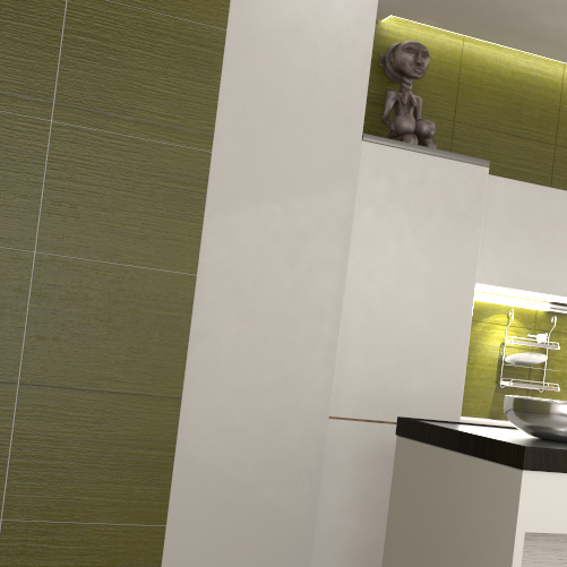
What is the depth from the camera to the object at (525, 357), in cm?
433.6
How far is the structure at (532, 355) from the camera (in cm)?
438.7
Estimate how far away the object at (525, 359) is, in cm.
433.5
